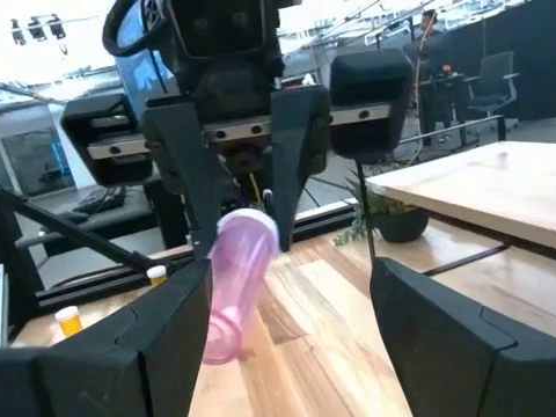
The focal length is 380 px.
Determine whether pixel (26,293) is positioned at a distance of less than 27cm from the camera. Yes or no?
no
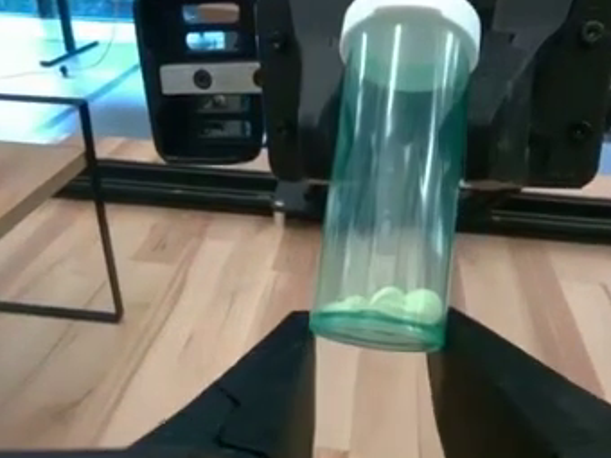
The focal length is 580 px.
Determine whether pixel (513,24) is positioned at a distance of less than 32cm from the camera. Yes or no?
yes
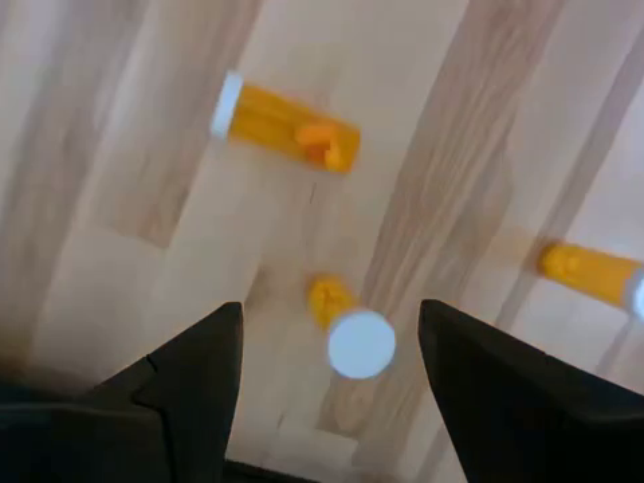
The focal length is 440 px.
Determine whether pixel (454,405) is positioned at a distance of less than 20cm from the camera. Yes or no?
yes
